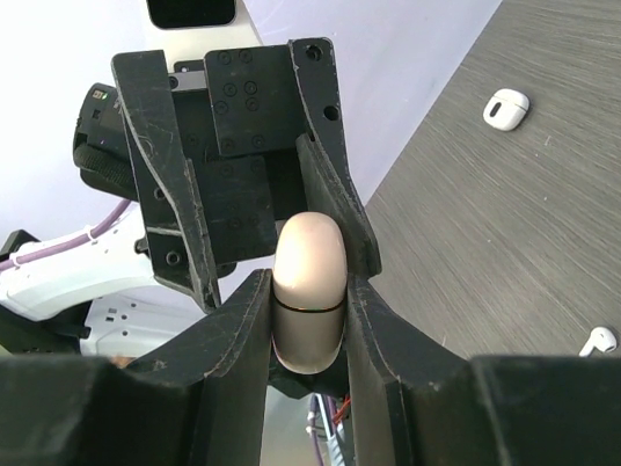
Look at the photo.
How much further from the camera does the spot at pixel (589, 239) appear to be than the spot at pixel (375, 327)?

0.290 m

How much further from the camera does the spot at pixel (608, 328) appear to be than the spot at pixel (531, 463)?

0.316 m

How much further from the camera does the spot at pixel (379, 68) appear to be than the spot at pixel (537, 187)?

0.256 m

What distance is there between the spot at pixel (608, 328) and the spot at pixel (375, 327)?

0.336 m

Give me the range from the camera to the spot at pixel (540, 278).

0.413 m

